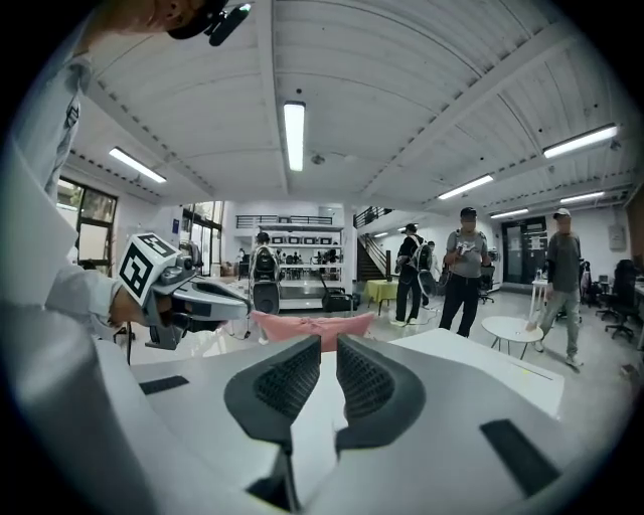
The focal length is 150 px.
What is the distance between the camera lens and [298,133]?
4.813 ft

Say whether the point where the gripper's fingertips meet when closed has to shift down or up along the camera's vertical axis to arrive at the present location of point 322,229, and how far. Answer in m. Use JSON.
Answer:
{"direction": "up", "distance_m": 0.725}

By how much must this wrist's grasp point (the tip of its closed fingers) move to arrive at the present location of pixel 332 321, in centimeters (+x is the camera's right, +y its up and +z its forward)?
(4.6, -23.5, 58.0)

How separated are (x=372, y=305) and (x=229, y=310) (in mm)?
3736

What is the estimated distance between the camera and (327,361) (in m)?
0.474

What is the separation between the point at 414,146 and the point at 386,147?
442 millimetres

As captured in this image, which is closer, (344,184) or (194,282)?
(194,282)

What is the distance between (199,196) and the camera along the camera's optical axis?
3.308 m

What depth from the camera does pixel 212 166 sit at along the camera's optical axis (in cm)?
241.8

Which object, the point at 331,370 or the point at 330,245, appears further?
the point at 330,245

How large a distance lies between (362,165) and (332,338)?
3.059 m

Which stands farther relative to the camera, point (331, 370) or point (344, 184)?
point (344, 184)

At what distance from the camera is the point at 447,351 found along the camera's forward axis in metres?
0.443

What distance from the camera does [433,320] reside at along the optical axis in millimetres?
2537

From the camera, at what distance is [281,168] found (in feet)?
8.276

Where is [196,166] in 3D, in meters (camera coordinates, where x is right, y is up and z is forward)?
(-2.583, 1.894, 2.290)

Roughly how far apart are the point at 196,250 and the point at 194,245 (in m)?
0.210

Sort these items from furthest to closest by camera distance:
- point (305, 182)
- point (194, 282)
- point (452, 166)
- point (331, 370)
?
point (305, 182), point (452, 166), point (331, 370), point (194, 282)

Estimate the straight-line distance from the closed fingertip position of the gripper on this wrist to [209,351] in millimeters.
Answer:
2520

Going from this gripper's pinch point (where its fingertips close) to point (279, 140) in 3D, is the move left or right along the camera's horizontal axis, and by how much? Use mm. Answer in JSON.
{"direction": "left", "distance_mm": 632}

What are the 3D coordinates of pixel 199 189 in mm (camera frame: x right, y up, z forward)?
(-3012, 1701, 2924)

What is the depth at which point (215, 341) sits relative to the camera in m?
1.898

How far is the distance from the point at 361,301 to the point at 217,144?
4.463m

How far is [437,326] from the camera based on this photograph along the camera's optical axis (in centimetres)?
227.0

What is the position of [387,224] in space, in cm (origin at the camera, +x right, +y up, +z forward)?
(240.5, 132.1, 547.5)

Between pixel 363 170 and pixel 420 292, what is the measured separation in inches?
101.73

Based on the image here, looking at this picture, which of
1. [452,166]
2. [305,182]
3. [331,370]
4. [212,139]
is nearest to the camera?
[331,370]
